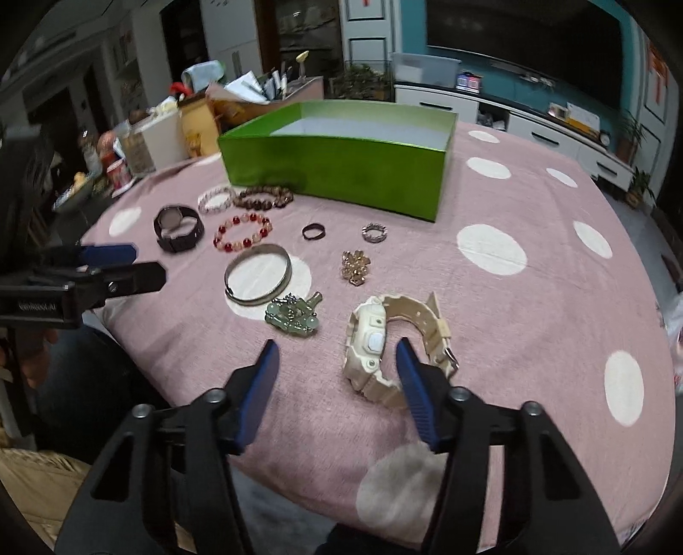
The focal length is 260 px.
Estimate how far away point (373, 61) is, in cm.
160.9
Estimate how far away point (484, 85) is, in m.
1.388
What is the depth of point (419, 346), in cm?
15.9
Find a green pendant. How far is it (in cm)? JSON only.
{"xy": [293, 318], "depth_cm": 17.1}
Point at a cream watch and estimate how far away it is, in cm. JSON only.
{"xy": [380, 342], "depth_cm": 12.1}
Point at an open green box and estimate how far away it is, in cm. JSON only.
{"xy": [342, 167], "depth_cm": 24.3}
